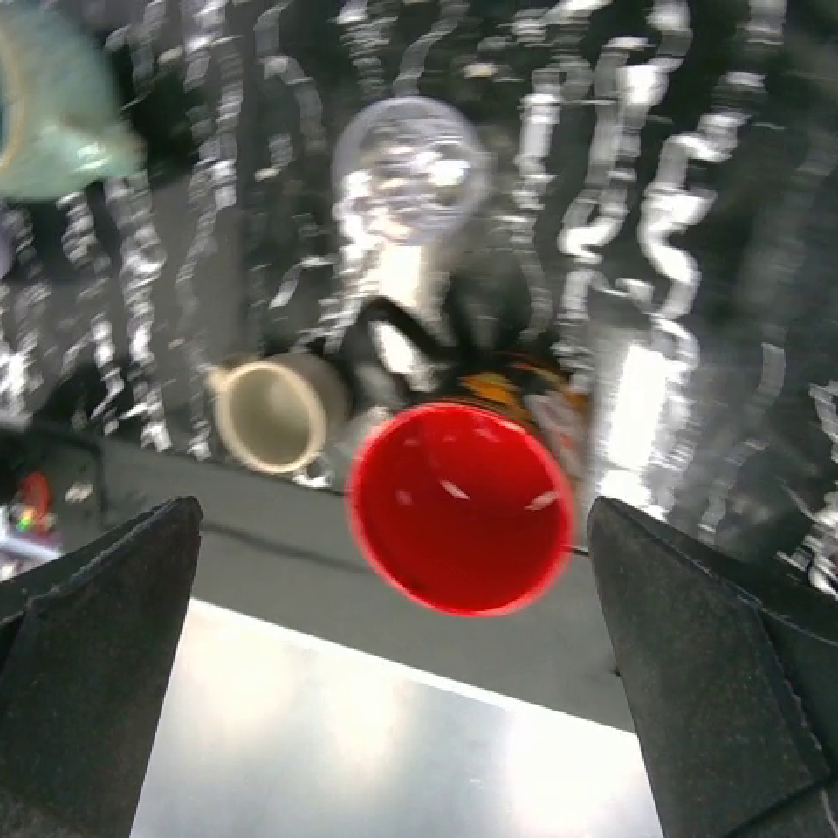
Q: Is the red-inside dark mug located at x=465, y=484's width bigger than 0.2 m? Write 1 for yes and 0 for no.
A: 0
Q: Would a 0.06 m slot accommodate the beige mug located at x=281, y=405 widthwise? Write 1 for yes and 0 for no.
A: 0
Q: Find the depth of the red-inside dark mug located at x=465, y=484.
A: 0.385 m.
